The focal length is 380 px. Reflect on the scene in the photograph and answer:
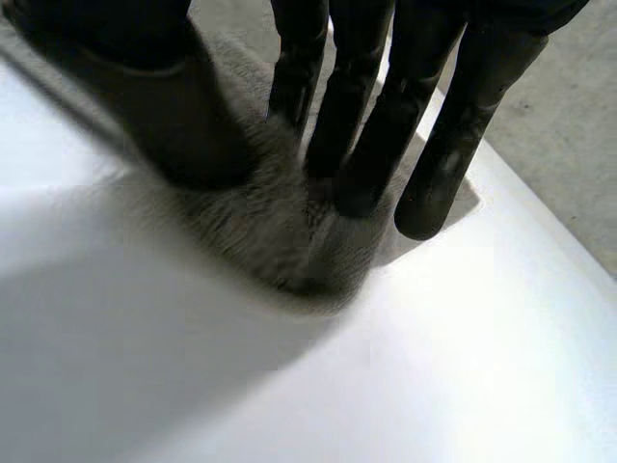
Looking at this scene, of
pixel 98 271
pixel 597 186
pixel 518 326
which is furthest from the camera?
pixel 597 186

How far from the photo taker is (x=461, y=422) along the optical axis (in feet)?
0.579

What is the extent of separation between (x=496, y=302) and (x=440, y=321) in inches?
2.80

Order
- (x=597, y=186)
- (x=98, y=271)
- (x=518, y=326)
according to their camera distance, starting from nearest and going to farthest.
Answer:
(x=98, y=271) < (x=518, y=326) < (x=597, y=186)

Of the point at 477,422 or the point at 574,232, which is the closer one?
the point at 477,422

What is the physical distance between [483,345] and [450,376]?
0.041 meters

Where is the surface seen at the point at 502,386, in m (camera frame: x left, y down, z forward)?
(-0.106, 0.085, 0.202)

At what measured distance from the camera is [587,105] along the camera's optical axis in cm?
56.4

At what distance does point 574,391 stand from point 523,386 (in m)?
0.060

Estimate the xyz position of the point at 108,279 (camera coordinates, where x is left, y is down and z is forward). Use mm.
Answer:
(72, 19, 138)

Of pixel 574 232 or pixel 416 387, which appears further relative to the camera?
pixel 574 232

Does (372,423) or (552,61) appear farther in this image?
(552,61)

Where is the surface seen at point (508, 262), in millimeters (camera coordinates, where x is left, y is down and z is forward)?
(-171, 29, 318)

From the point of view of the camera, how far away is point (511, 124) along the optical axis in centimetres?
63.0

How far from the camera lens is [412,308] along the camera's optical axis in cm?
20.2

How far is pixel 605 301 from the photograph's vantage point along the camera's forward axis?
439 millimetres

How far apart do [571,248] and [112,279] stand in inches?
23.63

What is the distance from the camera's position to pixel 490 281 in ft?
0.881

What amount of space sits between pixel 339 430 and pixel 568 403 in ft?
0.570

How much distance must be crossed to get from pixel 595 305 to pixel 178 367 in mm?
436

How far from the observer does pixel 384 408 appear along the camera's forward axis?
6.25 inches

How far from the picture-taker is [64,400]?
0.367 ft

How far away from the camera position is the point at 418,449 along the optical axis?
0.156 meters
